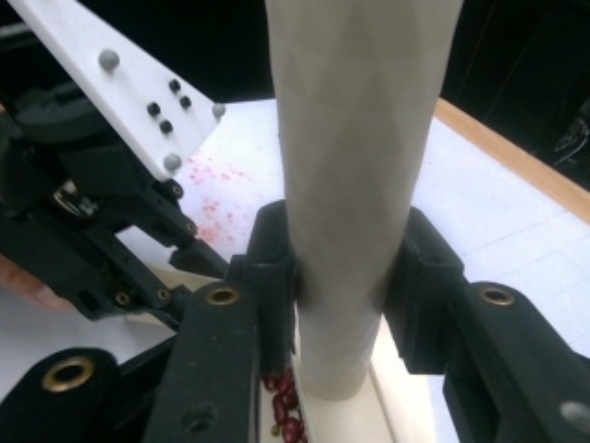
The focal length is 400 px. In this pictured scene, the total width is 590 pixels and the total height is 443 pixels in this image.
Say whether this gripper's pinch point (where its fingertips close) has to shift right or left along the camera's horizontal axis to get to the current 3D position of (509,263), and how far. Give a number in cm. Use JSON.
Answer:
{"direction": "right", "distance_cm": 15.8}

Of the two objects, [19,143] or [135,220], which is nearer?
[19,143]

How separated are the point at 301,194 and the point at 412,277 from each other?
0.090ft

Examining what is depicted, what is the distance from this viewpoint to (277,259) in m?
0.078

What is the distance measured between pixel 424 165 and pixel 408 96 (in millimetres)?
364

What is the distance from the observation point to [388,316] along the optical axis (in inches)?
3.58

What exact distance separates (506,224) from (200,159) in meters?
0.276

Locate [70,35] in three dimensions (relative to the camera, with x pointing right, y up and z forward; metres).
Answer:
(-0.061, 0.050, 0.109)

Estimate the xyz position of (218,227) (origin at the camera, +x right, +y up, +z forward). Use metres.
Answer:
(-0.056, -0.005, 0.294)

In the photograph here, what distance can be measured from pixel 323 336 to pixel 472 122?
1.732 feet

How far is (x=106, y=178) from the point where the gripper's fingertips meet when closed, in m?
0.091

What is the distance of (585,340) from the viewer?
0.866ft

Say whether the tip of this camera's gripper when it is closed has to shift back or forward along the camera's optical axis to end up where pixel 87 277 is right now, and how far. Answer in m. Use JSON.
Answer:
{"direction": "forward", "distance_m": 0.050}

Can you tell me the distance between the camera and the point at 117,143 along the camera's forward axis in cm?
14.0

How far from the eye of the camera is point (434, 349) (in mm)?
80

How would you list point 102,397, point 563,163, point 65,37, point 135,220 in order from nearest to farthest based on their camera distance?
point 102,397, point 65,37, point 135,220, point 563,163

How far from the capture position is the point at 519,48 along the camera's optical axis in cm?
118.4

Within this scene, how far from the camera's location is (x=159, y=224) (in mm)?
208

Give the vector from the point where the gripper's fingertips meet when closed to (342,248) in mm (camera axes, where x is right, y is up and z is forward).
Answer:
(-2, 1, -36)

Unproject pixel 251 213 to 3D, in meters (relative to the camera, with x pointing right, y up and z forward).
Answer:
(-0.033, 0.006, 0.311)

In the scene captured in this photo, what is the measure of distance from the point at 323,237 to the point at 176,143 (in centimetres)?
8.7

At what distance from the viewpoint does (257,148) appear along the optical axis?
38.2 centimetres

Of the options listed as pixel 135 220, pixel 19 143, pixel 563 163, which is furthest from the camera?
pixel 563 163

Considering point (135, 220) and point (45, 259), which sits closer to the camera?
point (45, 259)

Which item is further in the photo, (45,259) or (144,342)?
(144,342)

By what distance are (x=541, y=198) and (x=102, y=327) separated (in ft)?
1.294

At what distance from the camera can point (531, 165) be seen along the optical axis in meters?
0.473
